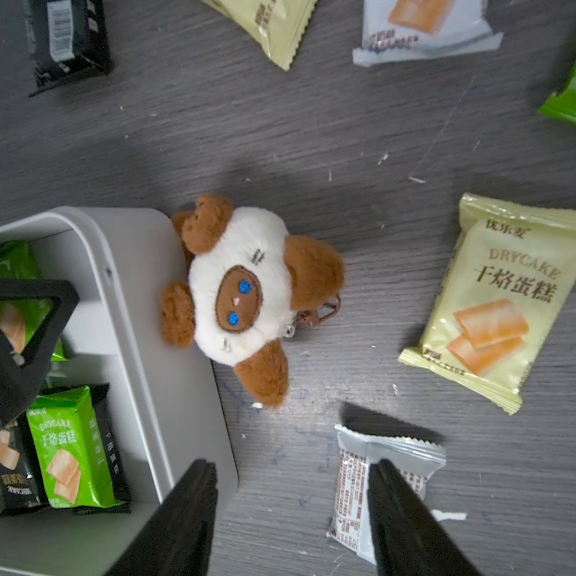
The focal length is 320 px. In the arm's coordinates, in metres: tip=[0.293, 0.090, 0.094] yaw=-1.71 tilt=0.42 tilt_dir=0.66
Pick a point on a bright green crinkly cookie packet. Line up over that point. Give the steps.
Bright green crinkly cookie packet: pixel (8, 262)
Where the gripper would land: (351, 361)
Error right in the picture: about -0.209 m
Error up in the picture: about 0.046 m
Picture right, in the arm's axes = (cos(yaw), sin(yaw)) = (cos(-1.71), sin(-1.71)) = (-0.139, -0.990)
Picture up, in the arm's axes = (-sin(yaw), cos(yaw)) = (0.990, -0.139)
Move = error right * picture right + error up * picture up = -0.209 * (-0.139, -0.990) + 0.046 * (0.990, -0.139) = (0.075, 0.201) m
New position = tip + move = (0.293, 0.090) + (0.075, 0.201) = (0.368, 0.291) m
Length of the move = sqrt(0.075^2 + 0.201^2) = 0.215 m
Lined up before moving (within 0.02 m)? 0.215 >= 0.02, so no
